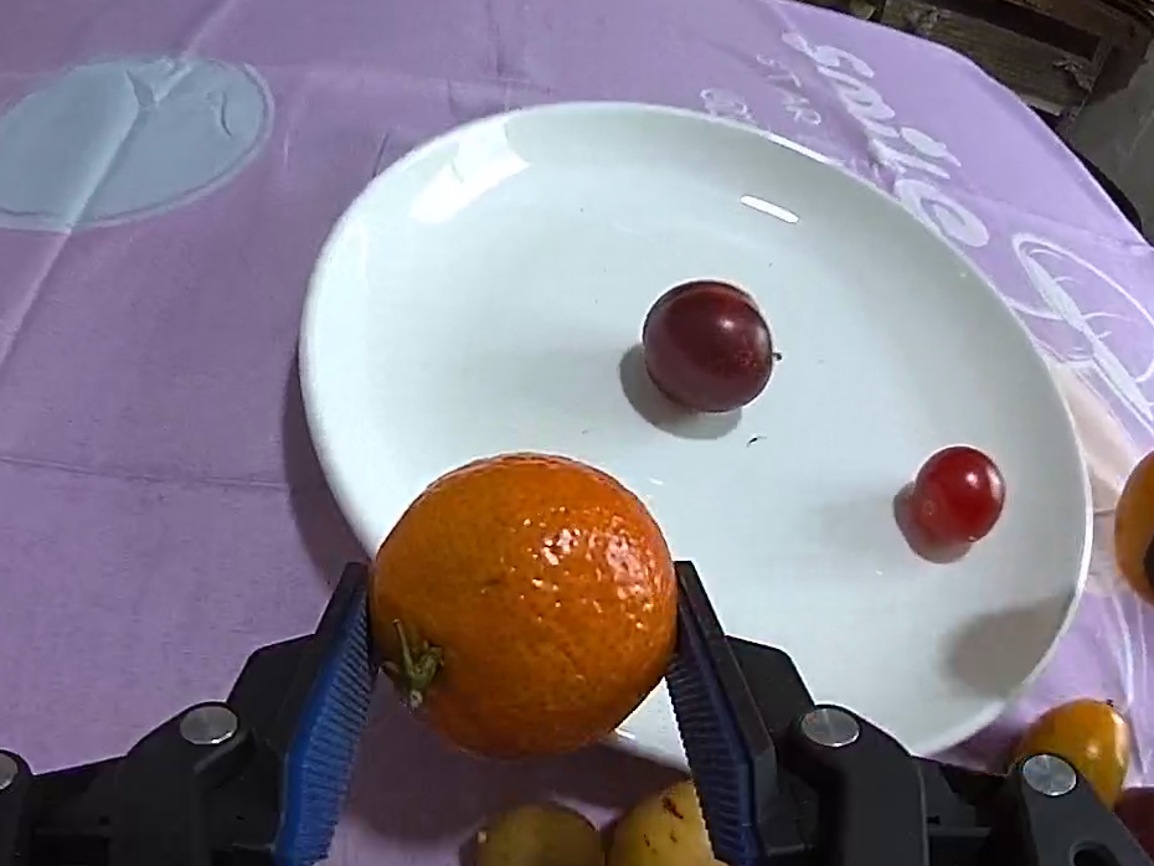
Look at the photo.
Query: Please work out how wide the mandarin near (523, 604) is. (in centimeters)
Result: 4.2 centimeters.
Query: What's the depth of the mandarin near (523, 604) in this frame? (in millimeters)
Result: 91 millimeters.
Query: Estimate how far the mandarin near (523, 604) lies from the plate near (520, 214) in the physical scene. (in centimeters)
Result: 20.0 centimeters.
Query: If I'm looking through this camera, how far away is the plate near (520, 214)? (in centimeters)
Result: 27.0 centimeters.
